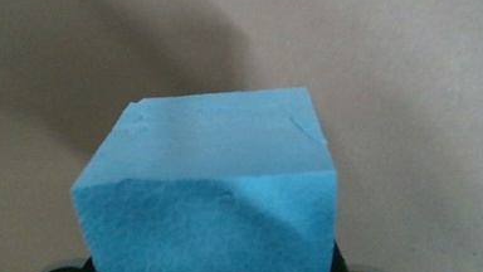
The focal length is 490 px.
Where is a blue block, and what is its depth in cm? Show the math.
Position in the image: (205, 197)
Endpoints: (86, 242), (334, 226)
Apparent size = sqrt((334 - 86)^2 + (242 - 226)^2) = 249 px
Actual size ≈ 5.6 cm
Depth = focal length * actual size / apparent size = 490 * 5.6 / 249 = 11.0 cm
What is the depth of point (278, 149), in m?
0.125
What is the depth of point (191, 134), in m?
0.136
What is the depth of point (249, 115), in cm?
14.9
